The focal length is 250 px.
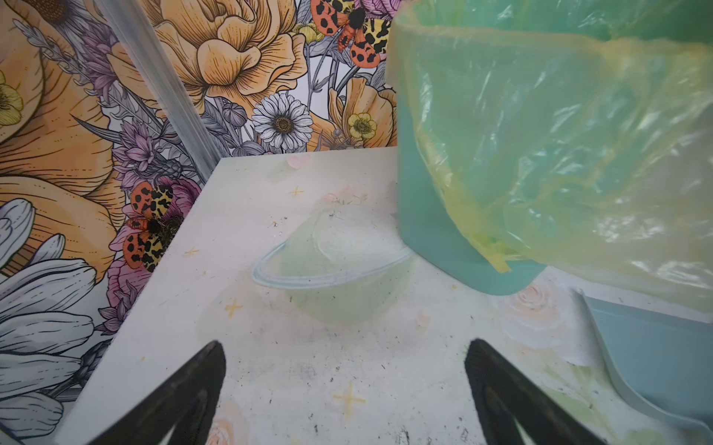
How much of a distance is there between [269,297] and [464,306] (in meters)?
0.253

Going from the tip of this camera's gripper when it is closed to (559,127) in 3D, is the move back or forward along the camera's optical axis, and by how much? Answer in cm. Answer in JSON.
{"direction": "forward", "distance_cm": 2.3}

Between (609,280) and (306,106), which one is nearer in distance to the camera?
(609,280)

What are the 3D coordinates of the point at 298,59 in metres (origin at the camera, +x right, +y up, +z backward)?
(-0.088, 0.259, -0.447)

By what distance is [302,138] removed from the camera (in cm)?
55.3

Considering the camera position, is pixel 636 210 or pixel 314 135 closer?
pixel 636 210

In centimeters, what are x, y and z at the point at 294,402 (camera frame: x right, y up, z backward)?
(-5.6, -18.5, -26.3)

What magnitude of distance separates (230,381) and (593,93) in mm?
373

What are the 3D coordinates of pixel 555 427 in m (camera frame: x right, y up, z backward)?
(0.050, -0.048, -0.060)

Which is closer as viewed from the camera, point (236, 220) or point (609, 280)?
point (609, 280)

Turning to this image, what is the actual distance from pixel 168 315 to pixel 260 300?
12.7 cm

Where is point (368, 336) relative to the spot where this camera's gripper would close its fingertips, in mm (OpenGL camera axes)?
(24, -85, -203)

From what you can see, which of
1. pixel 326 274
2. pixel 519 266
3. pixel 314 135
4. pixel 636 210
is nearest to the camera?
pixel 636 210

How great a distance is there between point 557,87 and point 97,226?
51.8cm

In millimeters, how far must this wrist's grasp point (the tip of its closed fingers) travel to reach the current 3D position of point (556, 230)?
119

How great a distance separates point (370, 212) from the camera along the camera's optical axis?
0.425 m

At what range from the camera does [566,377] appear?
0.253 metres

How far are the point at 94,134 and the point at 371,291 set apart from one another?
17.37 inches

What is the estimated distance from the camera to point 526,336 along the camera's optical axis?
0.280 metres

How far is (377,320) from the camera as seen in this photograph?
0.308 m

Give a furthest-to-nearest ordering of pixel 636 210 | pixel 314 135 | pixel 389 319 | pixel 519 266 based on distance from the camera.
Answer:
1. pixel 314 135
2. pixel 389 319
3. pixel 519 266
4. pixel 636 210

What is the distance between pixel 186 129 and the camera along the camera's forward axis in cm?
52.0

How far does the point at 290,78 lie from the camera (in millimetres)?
469

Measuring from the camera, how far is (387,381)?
0.267 metres

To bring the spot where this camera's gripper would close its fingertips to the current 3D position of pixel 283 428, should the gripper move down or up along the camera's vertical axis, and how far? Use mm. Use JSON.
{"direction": "down", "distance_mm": 150}

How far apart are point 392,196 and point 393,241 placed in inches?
3.67

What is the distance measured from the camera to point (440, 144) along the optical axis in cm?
16.8
